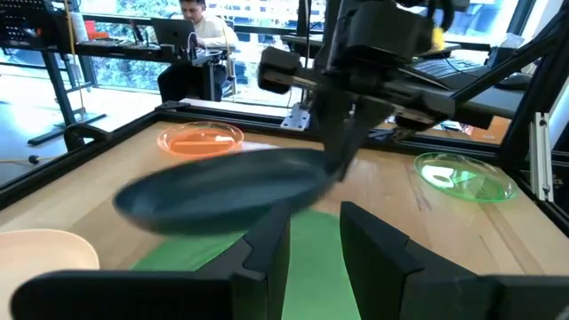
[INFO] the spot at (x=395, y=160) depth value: 55 cm.
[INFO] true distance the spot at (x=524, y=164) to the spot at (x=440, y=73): 42 cm.
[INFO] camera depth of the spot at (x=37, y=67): 287 cm.
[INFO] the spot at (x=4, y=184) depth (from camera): 38 cm.
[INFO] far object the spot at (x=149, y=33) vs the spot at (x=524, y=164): The spot at (x=149, y=33).
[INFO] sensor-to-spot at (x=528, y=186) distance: 49 cm.
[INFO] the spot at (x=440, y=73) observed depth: 84 cm.
